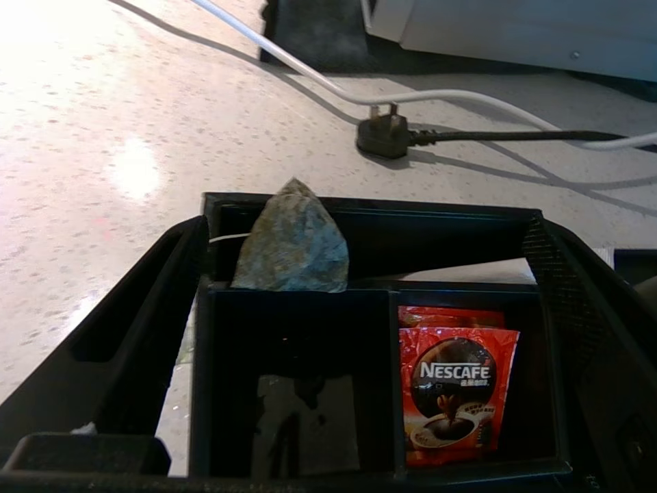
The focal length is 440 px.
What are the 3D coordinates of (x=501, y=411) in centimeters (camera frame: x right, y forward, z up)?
(8.9, 22.4, -8.5)

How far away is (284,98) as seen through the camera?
1.112 feet

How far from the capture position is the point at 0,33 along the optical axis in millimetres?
322

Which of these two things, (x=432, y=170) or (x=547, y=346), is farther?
(x=432, y=170)

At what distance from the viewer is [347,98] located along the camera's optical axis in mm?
333

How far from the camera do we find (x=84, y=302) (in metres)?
0.247

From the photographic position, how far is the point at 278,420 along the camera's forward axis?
0.756ft

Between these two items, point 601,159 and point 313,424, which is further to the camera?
point 601,159

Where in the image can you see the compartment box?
(374, 383)

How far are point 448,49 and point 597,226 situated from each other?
0.181 meters

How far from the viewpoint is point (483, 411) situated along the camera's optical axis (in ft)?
0.728

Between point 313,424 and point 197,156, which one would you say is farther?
point 197,156

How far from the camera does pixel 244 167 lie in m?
0.304

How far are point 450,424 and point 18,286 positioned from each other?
0.802 feet

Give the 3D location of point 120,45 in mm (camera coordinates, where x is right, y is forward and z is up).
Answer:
(-159, 338, 154)

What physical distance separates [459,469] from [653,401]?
13.8cm

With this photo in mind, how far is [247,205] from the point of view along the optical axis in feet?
0.590

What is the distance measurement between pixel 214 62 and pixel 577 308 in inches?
13.00
